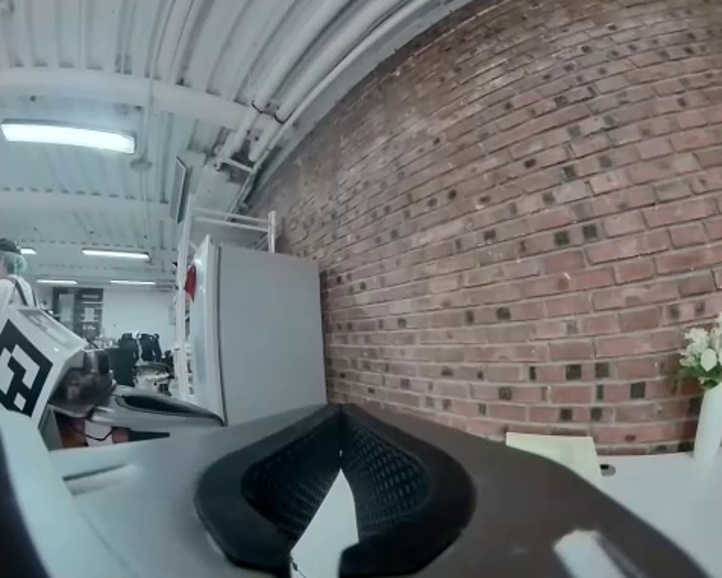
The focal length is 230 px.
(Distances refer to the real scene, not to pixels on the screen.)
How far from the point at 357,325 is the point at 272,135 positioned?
146.8cm

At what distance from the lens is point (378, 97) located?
40.31 inches

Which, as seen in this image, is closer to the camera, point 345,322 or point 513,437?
point 513,437

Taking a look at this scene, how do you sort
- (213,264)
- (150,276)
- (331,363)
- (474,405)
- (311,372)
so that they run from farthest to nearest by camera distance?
(150,276), (331,363), (311,372), (213,264), (474,405)

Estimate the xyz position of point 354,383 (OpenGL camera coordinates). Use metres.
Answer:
(-0.029, -0.443, -1.034)

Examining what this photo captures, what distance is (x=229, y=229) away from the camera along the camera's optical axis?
148.4 centimetres

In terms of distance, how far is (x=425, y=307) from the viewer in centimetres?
80.9

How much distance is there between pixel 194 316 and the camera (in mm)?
893

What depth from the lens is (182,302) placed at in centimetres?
108.7

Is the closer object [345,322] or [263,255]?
[263,255]

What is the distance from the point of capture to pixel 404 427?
0.261ft

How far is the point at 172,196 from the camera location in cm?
206.4

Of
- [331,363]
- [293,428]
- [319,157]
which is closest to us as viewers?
[293,428]

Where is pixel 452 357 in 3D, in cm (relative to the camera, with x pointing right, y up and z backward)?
(30.5, -22.3, -72.0)

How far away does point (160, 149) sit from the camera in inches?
64.75

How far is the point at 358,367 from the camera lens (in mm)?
1019

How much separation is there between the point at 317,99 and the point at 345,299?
135.1 centimetres

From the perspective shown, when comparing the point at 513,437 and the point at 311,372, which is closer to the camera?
the point at 513,437

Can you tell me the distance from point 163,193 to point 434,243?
3414mm

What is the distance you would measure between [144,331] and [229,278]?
467.8cm

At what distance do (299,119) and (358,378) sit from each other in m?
1.792

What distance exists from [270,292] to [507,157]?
1.014 m

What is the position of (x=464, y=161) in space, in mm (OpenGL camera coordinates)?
(365, 444, -719)
